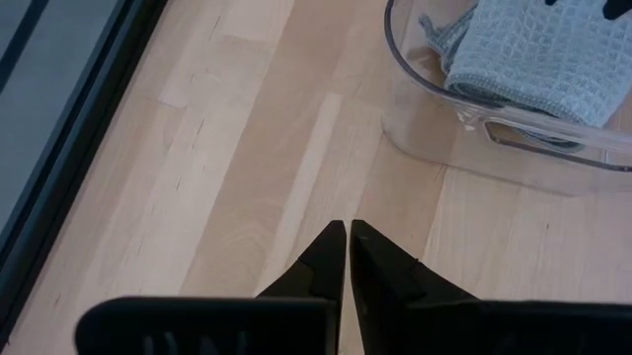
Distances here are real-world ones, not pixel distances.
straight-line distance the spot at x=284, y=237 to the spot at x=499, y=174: 14.6 cm
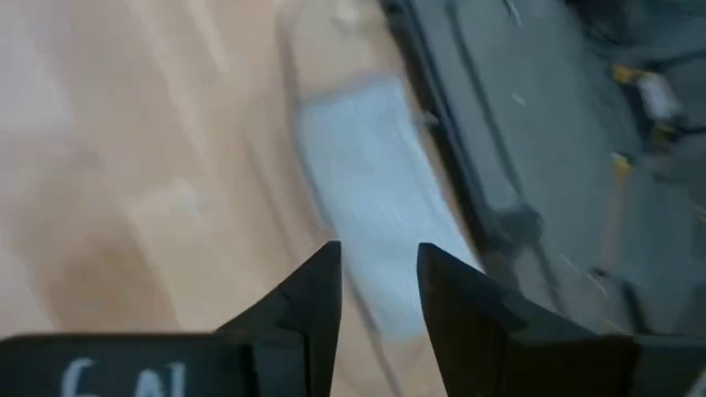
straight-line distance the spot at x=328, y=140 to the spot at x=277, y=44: 7.6 cm
